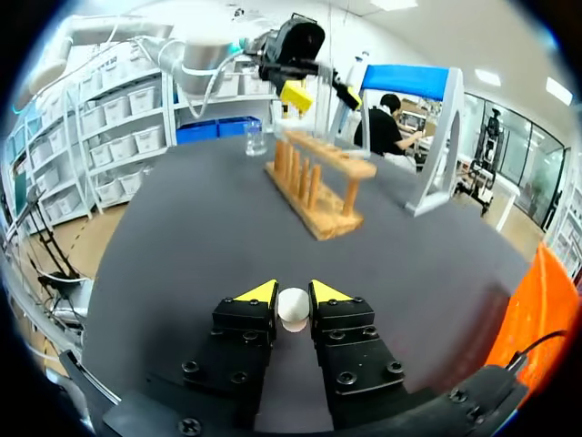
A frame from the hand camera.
Q: Is pixel (135,182) more distant from the camera than 900 mm? Answer yes or no.
A: Yes.
Q: So how far away from us is pixel (294,225) in this picture (millimetres)?
A: 250 mm.
Q: Find the difference in distance from the camera, pixel (235,218) versus pixel (419,279). I need it in millimetres.
A: 86 mm.
Q: If I drew a straight line from pixel (209,114) to pixel (303,341), how long would it be (millimetres)?
A: 2469 mm.
Q: At what distance from the camera does pixel (209,114) appear (millimetres)?
A: 1949 mm.
Q: From this vantage point, how far off is pixel (303,341) (millimetres)?
A: 126 mm.
